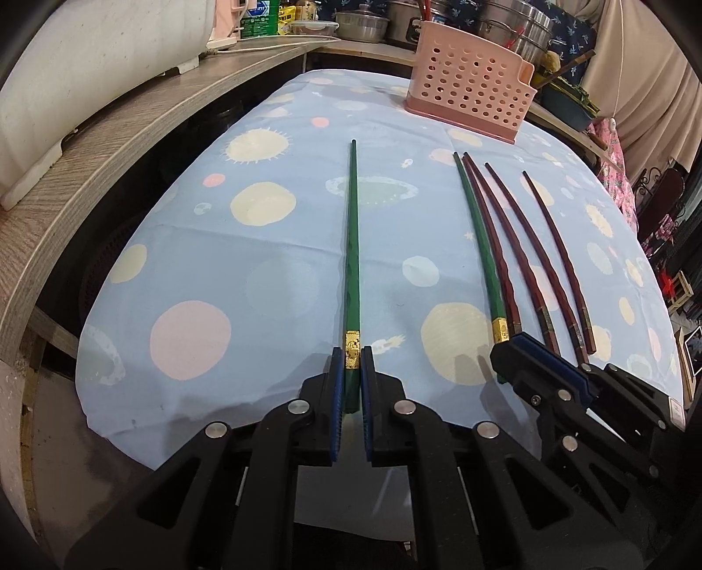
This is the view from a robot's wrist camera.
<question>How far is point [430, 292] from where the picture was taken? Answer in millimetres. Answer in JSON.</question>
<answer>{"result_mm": 158}</answer>
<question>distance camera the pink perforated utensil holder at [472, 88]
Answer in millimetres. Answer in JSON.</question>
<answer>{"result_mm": 270}</answer>
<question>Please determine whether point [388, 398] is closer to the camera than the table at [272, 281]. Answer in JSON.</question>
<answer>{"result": true}</answer>
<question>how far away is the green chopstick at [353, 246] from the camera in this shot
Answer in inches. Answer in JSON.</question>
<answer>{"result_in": 6.6}</answer>
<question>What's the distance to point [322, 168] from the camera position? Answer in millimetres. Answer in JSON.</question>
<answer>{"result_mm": 212}</answer>
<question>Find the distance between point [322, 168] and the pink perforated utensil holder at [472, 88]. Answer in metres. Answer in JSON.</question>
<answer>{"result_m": 0.262}</answer>
